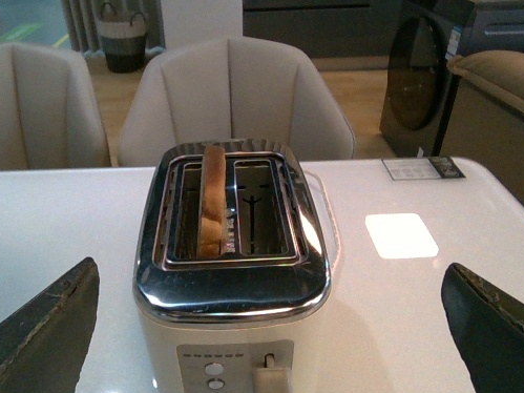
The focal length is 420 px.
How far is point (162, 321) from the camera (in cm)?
28.4
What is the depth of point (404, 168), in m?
0.782
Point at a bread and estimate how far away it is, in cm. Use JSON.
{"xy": [212, 177], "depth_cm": 35.0}
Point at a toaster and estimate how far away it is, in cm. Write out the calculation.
Pixel: (231, 317)
Opposite edges: (133, 284), (330, 284)
Apparent span = 330 − 133 = 197 px
Physical span ≈ 14.2 cm
Depth = focal length × physical span ÷ apparent span = 420 × 14.2 ÷ 197 = 30.3 cm
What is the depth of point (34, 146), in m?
0.983
